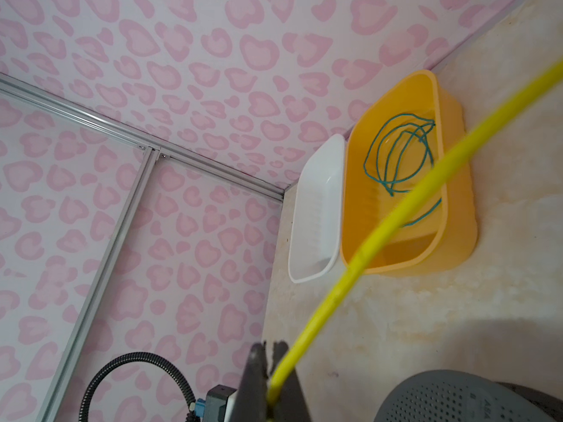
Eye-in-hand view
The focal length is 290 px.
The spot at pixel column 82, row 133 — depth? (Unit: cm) ~72.3 cm
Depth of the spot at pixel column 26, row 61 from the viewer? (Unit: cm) ~60.5 cm
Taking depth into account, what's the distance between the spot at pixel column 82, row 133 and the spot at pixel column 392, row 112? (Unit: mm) ~752 mm
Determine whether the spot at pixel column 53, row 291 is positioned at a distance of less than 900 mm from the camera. yes
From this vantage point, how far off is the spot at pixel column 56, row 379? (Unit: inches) ~21.9 in
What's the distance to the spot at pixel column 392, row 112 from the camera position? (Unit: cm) ~44.0 cm
